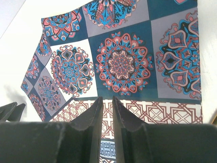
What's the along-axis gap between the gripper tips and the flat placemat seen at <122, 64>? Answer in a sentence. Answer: It's 0.087 m.
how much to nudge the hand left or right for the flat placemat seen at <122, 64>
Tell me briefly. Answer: From here, 0.024 m right.
